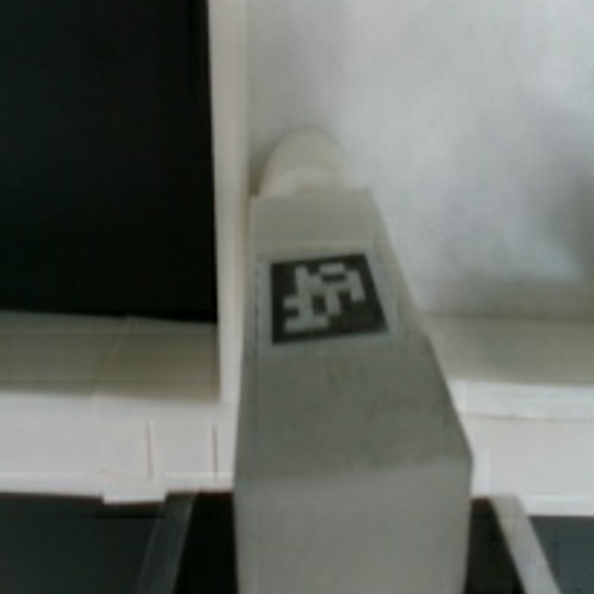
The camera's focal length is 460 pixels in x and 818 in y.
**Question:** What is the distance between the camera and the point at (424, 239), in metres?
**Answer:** About 0.152 m.

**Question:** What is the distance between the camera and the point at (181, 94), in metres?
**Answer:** About 0.144 m.

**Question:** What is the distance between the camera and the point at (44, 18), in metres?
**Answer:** About 0.138 m.

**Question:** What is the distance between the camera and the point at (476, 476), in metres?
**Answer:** About 0.143 m.

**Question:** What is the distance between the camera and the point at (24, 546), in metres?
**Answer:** About 0.185 m.

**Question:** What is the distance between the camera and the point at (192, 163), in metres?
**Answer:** About 0.149 m.

